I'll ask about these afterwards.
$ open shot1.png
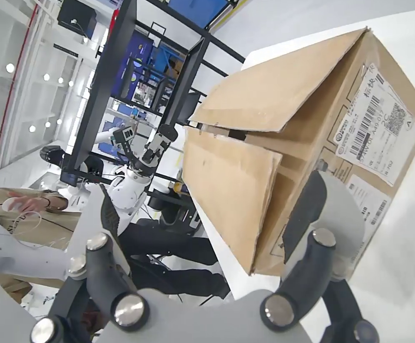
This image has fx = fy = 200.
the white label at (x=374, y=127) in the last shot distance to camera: 7.1 inches
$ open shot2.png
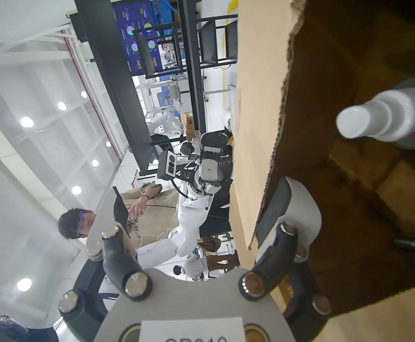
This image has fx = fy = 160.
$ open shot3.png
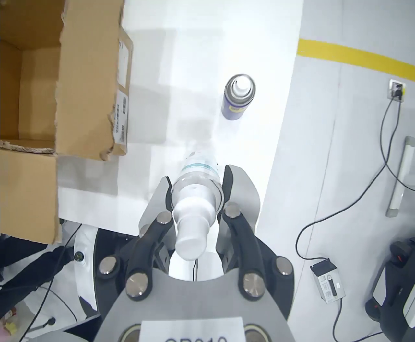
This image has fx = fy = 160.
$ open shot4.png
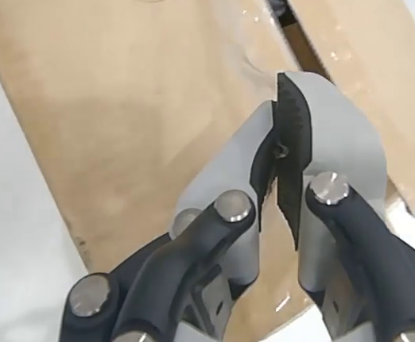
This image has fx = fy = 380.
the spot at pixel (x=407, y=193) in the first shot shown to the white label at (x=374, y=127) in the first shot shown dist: 4.2 inches
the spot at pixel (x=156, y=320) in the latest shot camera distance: 2.8 inches
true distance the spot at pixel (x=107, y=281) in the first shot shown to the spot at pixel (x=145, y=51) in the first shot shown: 137.1 inches
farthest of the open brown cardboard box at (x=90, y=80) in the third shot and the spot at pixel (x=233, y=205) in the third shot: The open brown cardboard box at (x=90, y=80) in the third shot
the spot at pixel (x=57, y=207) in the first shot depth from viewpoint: 34.9 inches
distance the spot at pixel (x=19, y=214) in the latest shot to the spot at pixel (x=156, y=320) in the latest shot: 10.8 inches
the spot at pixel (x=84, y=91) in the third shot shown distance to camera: 7.4 inches
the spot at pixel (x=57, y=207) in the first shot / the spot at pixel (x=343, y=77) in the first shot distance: 42.8 inches
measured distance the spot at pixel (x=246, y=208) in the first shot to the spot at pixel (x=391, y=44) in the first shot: 13.5 inches
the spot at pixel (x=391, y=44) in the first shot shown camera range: 10.5 inches
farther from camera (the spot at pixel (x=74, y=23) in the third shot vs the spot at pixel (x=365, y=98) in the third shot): The spot at pixel (x=365, y=98) in the third shot
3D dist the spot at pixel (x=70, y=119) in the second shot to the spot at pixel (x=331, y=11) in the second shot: 219.0 inches
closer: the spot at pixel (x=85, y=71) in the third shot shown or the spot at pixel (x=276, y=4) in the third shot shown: The spot at pixel (x=85, y=71) in the third shot shown
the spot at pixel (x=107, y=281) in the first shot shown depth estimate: 2.7 inches
